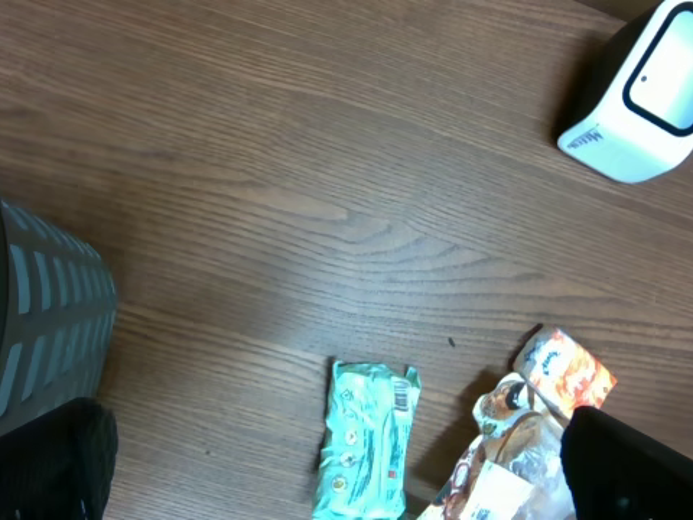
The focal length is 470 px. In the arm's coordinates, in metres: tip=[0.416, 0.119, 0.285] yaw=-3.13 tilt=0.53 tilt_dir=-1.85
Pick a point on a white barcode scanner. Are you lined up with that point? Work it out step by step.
White barcode scanner: at (673, 64)
Going straight down, the gripper lands at: (272, 321)
Offset right in the picture ~ 0.300 m
Offset up in the picture ~ 0.203 m
Picture right, in the arm's axes = (cos(yaw), sin(yaw)) = (cos(-3.13), sin(-3.13)) = (-1.000, -0.012)
Picture up, in the arm's axes = (-sin(yaw), cos(yaw)) = (0.012, -1.000)
Move = offset right * picture right + offset up * picture up = 0.300 * (-1.000, -0.012) + 0.203 * (0.012, -1.000) = (-0.298, -0.207) m
New position = tip + move = (0.416, 0.119) + (-0.298, -0.207) = (0.118, -0.088) m
Length of the move = sqrt((-0.298)**2 + (-0.207)**2) = 0.363 m
Lined up (within 0.02 m)? 0.363 >= 0.02, so no
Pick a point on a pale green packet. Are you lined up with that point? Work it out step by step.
Pale green packet: at (371, 395)
Going straight down, the gripper lands at: (272, 321)
Offset right in the picture ~ 0.077 m
Offset up in the picture ~ -0.057 m
Picture right, in the arm's axes = (cos(yaw), sin(yaw)) = (cos(-3.13), sin(-3.13)) = (-1.000, -0.012)
Picture up, in the arm's axes = (-sin(yaw), cos(yaw)) = (0.012, -1.000)
Move = offset right * picture right + offset up * picture up = 0.077 * (-1.000, -0.012) + (-0.057) * (0.012, -1.000) = (-0.078, 0.056) m
New position = tip + move = (0.416, 0.119) + (-0.078, 0.056) = (0.338, 0.175) m
Length of the move = sqrt((-0.078)**2 + 0.056**2) = 0.096 m
Lined up (within 0.02 m)? 0.096 >= 0.02, so no
